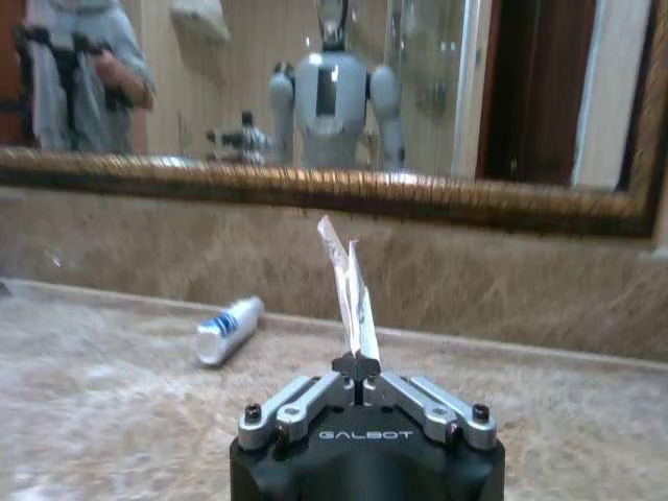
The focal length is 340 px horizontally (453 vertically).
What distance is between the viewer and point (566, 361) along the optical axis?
46.5 cm

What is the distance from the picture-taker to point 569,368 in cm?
44.8

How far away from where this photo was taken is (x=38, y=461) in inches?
10.64

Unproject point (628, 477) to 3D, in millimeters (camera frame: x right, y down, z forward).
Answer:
(254, 144, 294)

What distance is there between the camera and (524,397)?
1.278ft

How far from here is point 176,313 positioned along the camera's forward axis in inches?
20.77

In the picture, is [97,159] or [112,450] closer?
[112,450]

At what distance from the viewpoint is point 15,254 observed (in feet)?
1.953

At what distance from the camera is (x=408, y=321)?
0.514 m

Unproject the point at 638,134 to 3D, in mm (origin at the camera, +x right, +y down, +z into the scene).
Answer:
(387, -119, 433)

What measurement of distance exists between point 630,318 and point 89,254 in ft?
2.777

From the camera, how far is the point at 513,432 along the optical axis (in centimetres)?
33.5

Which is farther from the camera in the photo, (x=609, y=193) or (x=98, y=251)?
(x=98, y=251)

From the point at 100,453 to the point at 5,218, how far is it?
521 millimetres

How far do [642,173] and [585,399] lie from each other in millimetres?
238

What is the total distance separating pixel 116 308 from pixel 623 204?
2.437 ft

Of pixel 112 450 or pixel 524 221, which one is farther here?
pixel 524 221

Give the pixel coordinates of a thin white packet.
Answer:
(350, 299)
